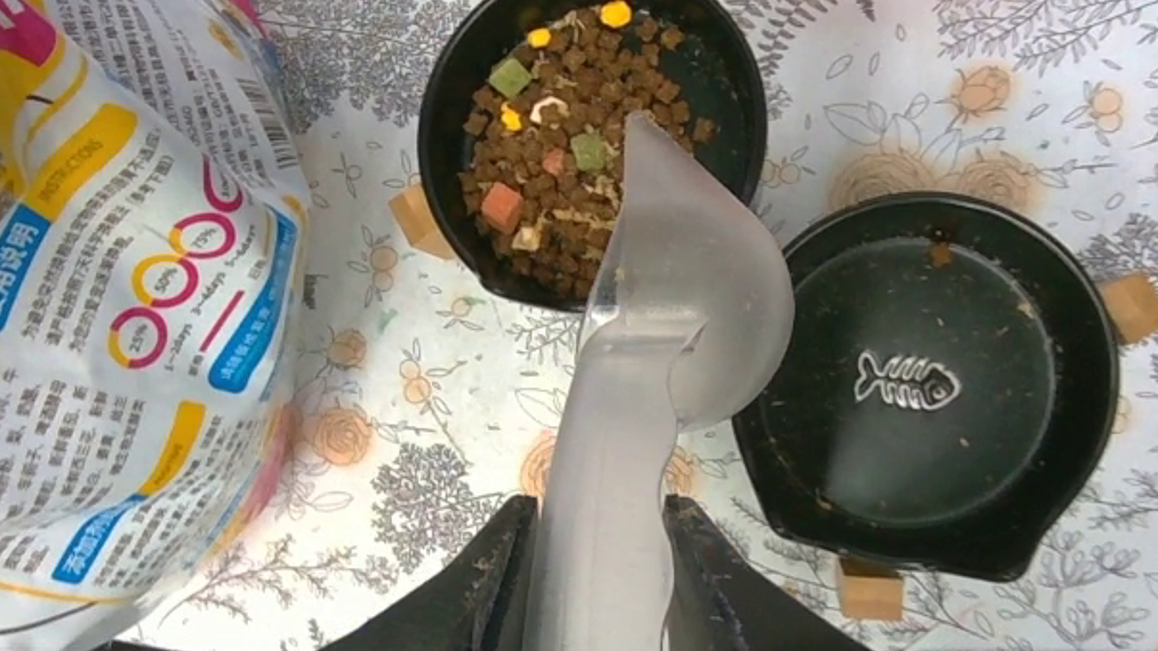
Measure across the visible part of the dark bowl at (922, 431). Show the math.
Actual size ≈ 12.4 cm
Edge pixels: (881, 561), (989, 205)
Apparent size = √((989 - 881)² + (561 - 205)²) = 372 px
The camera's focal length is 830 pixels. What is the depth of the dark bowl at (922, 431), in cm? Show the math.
Depth = focal length · actual size / apparent size = 830 · 12.4 / 372 = 27.7 cm
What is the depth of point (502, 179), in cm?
32.3
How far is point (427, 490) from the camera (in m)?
0.369
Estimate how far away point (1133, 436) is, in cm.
31.2
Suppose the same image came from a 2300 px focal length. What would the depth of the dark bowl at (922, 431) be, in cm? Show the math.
Depth = focal length · actual size / apparent size = 2300 · 12.4 / 372 = 76.7 cm
